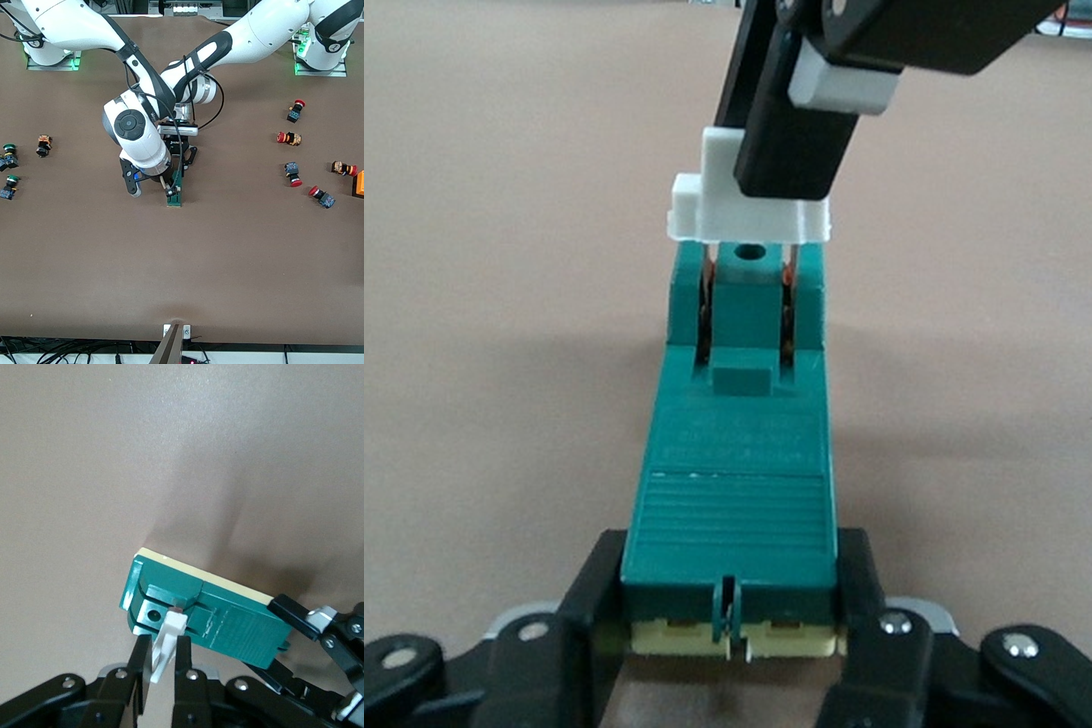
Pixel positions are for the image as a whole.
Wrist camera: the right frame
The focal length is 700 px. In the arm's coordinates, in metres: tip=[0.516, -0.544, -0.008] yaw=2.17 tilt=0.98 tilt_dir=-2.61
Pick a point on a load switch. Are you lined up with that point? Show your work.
Load switch: pixel (739, 459)
Spot straight below the gripper: (734, 568)
Gap right in the image ≈ -0.001 m
Gap up in the image ≈ 0.009 m
Image right, in the arm's axes = (cos(yaw), sin(yaw)) = (cos(2.17), sin(2.17)) = (-0.564, 0.826)
Image up, in the arm's axes = (-sin(yaw), cos(yaw)) = (-0.826, -0.564)
Move = gap right × image right + gap up × image up = -0.001 × (-0.564, 0.826) + 0.009 × (-0.826, -0.564) = (-0.007, -0.006) m
Target = tip + move = (0.516, -0.544) + (-0.007, -0.006) = (0.509, -0.550) m
Distance to move = √((-0.007)² + (-0.006)²) = 0.009 m
Lined up (within 0.02 m)? 0.009 < 0.02, so yes
